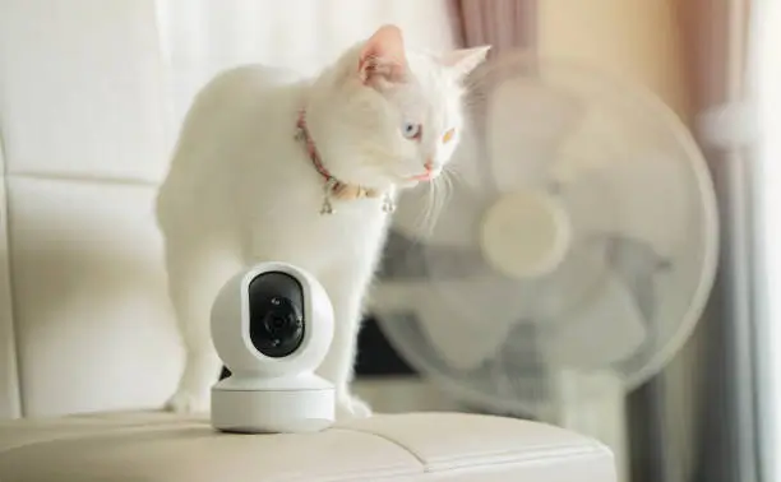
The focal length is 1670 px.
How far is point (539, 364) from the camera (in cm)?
158.9
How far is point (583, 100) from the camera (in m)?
1.573
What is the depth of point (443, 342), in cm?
160.9
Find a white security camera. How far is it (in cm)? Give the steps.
Location: (272, 352)
Edge pixels: (272, 431), (273, 263)
Size in pixels = √((273 - 272)² + (431 - 263)²) = 168 px
Actual size ≈ 11.6 cm
Depth = focal length · actual size / size in pixels = 1670 · 11.6 / 168 = 115.3 cm
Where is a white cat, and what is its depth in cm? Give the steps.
Location: (295, 179)
Edge pixels: (169, 408), (414, 52)
Size in pixels = √((414 - 169)² + (408 - 52)²) = 432 px
Actual size ≈ 34.3 cm
Depth = focal length · actual size / size in pixels = 1670 · 34.3 / 432 = 132.6 cm
